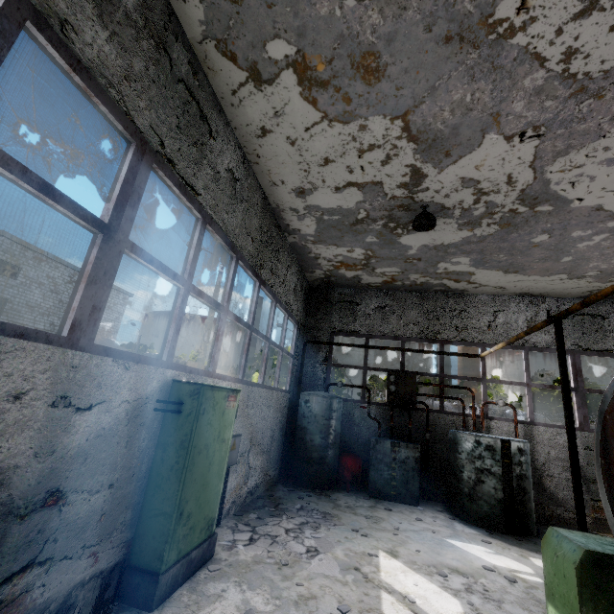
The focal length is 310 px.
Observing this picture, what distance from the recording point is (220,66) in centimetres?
449

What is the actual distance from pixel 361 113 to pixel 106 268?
4353 mm

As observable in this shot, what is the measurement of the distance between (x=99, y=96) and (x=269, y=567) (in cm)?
633

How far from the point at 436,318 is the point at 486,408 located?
328 centimetres

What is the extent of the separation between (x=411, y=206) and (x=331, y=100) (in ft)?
10.2

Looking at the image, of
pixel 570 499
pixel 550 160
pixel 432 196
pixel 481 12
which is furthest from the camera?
pixel 570 499

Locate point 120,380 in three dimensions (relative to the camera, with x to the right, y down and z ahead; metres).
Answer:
(-2.06, 0.81, 3.39)

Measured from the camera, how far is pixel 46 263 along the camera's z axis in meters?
24.9

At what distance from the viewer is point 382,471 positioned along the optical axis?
9078mm

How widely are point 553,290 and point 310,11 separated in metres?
10.7

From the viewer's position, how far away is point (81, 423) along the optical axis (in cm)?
296

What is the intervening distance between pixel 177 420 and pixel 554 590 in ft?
16.1

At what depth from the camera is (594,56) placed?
12.4 feet

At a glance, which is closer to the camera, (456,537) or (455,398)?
(456,537)

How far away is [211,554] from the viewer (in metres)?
4.61

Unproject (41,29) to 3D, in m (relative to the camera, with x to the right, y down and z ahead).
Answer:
(-2.14, -2.24, 2.47)

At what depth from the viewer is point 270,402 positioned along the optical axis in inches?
330

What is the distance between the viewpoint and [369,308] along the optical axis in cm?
1175

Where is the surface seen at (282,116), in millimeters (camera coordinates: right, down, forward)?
(-411, -3196, 5152)

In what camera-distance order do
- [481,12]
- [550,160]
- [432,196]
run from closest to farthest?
[481,12] < [550,160] < [432,196]

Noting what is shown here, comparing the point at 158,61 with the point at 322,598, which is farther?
the point at 322,598

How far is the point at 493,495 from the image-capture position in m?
7.64

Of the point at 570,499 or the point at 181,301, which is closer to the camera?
the point at 181,301
